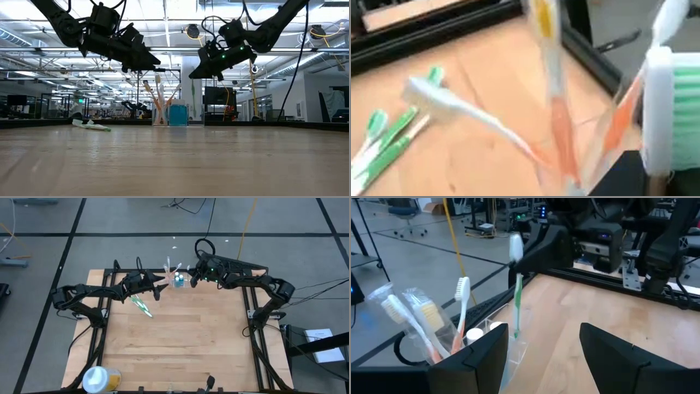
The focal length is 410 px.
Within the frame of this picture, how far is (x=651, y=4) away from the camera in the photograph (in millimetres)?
2189

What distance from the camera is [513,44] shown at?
0.528 m

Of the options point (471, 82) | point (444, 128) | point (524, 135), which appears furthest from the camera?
point (471, 82)

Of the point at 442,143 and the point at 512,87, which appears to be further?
the point at 512,87

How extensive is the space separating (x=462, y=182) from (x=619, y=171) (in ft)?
0.971

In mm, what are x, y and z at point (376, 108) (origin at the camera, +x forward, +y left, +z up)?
(493, 160, -11)

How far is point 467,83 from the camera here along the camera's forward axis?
1.592 feet

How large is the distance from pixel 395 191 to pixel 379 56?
0.231 meters

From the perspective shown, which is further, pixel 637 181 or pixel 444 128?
pixel 444 128

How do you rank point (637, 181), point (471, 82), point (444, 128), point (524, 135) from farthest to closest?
point (471, 82), point (444, 128), point (524, 135), point (637, 181)

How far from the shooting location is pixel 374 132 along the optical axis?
0.441m

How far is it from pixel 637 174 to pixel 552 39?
125 millimetres

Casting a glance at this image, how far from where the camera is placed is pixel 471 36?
1.871ft

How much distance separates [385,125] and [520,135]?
0.494 feet

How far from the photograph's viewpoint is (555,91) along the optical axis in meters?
0.216

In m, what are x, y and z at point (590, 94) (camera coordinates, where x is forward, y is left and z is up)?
(0.413, -0.068, 0.004)

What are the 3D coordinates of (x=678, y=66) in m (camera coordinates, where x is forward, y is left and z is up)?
(0.078, -0.031, 0.006)

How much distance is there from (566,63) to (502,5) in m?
0.165

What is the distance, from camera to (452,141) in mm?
414

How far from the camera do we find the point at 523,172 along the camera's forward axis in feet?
1.169

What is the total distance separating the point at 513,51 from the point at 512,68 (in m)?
0.040

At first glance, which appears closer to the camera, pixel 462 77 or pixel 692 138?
pixel 692 138

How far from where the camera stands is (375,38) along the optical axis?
0.593 m
